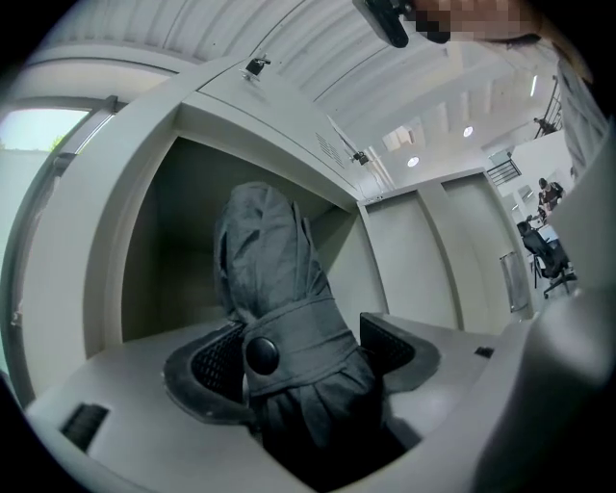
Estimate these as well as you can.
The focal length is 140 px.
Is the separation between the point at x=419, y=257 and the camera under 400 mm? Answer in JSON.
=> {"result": true}
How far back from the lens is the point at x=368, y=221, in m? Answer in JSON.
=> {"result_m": 0.208}
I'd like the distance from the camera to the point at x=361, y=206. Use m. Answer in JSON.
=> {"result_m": 0.217}
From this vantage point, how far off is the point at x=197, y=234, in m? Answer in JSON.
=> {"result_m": 0.277}
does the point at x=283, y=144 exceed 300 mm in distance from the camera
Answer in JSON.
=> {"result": false}
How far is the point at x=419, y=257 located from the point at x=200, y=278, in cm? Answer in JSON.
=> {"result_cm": 49.9}
